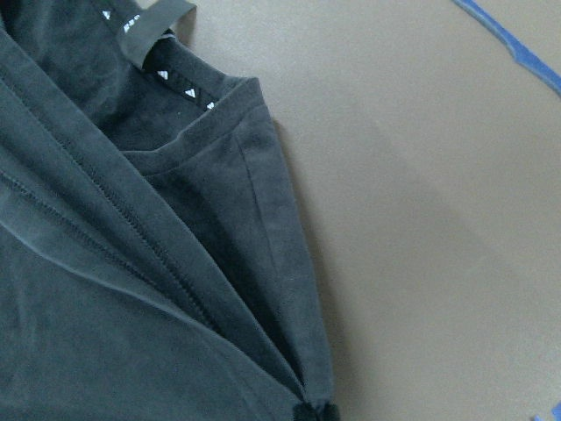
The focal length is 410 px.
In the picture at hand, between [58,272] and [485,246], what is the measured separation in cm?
22.9

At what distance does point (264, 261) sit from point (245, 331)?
0.035m

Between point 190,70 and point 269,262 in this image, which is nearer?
point 269,262

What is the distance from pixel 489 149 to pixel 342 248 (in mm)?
93

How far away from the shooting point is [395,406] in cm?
20.9

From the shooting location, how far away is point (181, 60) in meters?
0.231

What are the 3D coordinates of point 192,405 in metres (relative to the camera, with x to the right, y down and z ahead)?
(-0.045, 0.098, 0.203)

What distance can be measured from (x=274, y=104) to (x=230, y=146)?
0.120 feet

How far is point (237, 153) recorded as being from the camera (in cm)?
21.7

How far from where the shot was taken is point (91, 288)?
21.8 centimetres

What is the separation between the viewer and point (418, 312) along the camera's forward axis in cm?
21.1

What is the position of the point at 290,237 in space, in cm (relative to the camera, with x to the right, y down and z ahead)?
(0.5, 1.4, 20.5)

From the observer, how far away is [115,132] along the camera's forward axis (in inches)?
9.45

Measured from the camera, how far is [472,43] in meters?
0.217

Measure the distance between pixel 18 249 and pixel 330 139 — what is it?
0.616 ft

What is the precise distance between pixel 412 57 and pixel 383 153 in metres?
0.055

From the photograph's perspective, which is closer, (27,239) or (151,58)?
(27,239)

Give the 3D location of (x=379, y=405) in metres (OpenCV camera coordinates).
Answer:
(0.051, 0.102, 0.210)

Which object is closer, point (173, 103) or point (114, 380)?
point (114, 380)

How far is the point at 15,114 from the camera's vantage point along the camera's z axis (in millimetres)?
219

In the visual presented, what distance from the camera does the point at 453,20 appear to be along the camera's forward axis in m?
0.219
